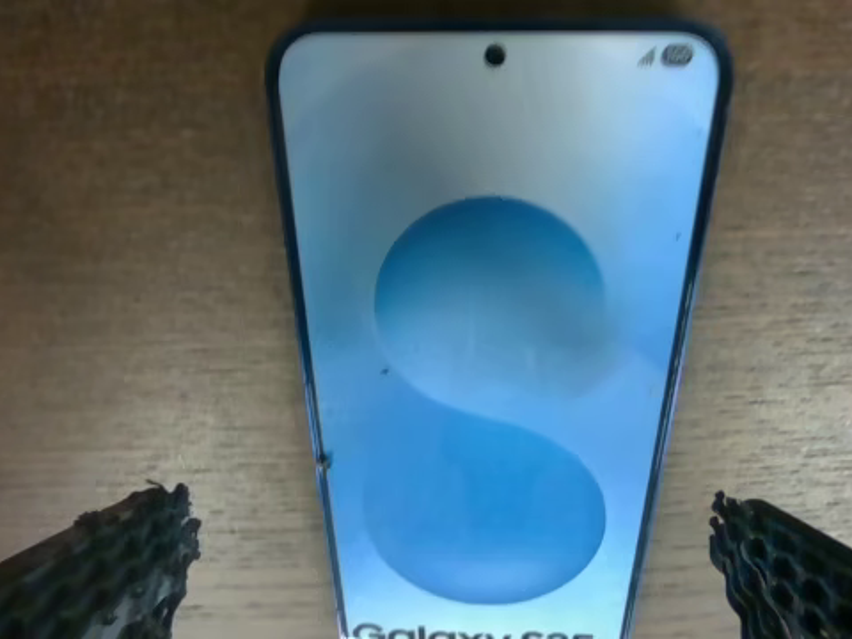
In the pointing direction, the distance still to close between the jaws and the phone @ (497, 149) is 1.3 in.
The lateral and vertical move bringing the gripper in line with the phone @ (497, 149) is 0.2 in to the right and 2.2 in up.
